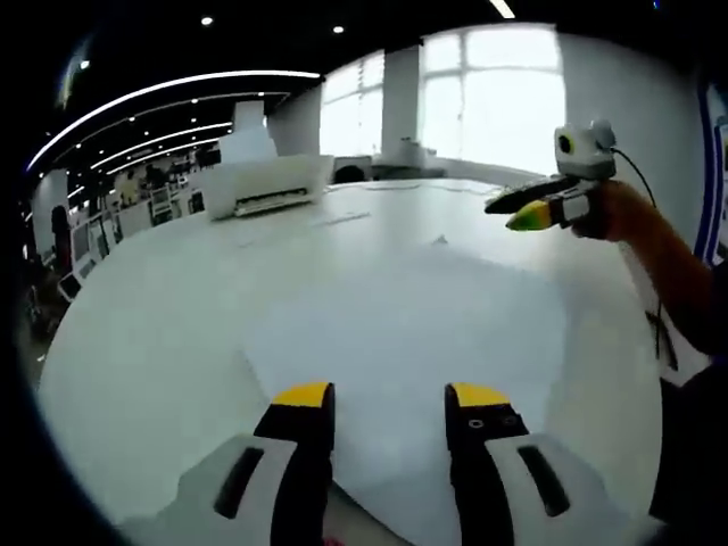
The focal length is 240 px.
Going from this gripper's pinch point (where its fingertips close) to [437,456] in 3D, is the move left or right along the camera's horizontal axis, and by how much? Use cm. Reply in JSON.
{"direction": "right", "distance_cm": 2.9}

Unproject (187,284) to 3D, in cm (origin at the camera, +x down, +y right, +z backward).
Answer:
(1.5, -26.3, -23.7)

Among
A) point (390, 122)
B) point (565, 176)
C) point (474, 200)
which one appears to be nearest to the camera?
point (565, 176)

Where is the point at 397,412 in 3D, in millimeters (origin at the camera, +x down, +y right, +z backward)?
(80, 7, -122)

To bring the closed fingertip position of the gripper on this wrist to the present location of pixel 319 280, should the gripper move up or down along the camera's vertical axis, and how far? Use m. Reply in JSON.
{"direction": "up", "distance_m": 0.043}

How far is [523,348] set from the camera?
164mm

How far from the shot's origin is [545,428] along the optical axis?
9.9 centimetres

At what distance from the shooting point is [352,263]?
30.2cm

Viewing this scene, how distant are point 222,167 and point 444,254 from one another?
586mm

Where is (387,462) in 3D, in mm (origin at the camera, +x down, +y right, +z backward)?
(95, 1, -93)

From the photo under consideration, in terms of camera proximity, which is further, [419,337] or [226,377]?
[419,337]

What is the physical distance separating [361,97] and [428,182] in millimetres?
3028

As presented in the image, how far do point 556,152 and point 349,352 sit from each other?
32.2 cm

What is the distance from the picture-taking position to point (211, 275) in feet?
0.864

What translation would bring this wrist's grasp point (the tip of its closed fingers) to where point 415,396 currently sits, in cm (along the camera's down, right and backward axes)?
(2.5, 2.1, -0.8)

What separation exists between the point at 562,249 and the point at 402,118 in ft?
10.106

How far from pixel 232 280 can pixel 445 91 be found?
307.4cm

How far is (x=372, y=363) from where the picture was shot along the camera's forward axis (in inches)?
6.20

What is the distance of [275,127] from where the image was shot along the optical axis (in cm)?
549.7

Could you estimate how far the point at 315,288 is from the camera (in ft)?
0.803

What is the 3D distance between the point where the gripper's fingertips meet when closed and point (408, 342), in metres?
0.056

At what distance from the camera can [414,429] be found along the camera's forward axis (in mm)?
111

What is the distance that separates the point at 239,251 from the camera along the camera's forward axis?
0.338 m

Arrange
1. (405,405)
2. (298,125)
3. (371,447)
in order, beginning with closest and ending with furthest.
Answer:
1. (371,447)
2. (405,405)
3. (298,125)

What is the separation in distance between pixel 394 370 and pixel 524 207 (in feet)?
0.681

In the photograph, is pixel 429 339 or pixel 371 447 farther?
pixel 429 339
